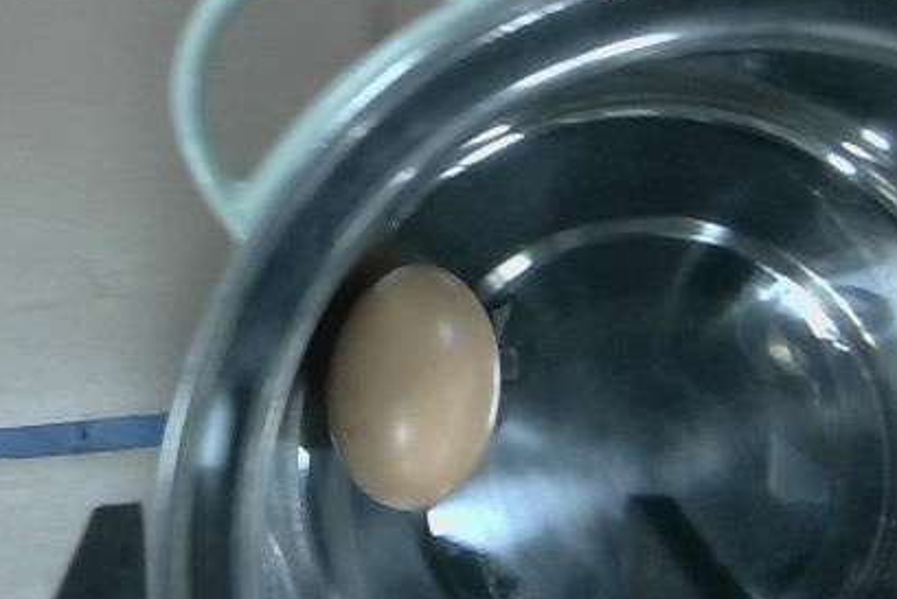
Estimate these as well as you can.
What movement along the gripper's own three axes takes its tips to the tan egg at <415, 365>?

0.6 inches to the right, 0.2 inches up, 3.3 inches forward

